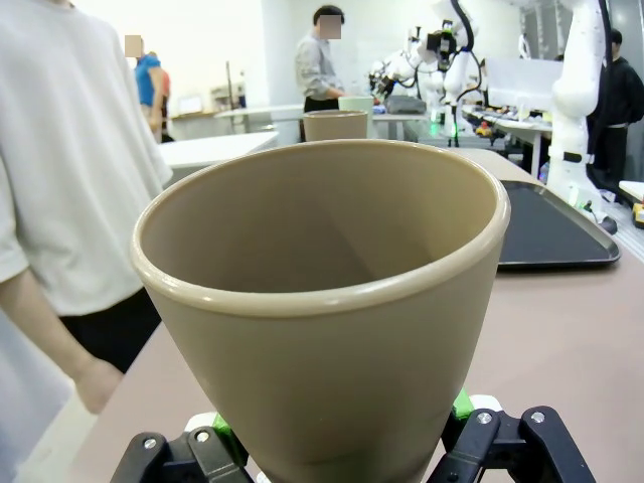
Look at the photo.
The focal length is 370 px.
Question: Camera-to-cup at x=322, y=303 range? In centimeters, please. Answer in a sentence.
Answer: As far as I can tell, the cup at x=322, y=303 is 5.4 centimetres from the camera.

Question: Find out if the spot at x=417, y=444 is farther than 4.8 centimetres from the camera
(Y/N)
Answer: Y

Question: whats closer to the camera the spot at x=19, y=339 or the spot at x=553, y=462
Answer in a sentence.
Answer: In the depth comparison of the spot at x=19, y=339 and the spot at x=553, y=462, the closer one is the spot at x=553, y=462.

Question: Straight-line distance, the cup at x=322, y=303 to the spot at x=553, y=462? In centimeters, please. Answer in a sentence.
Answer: Measured point to point, the cup at x=322, y=303 and the spot at x=553, y=462 are 7.7 centimetres apart.

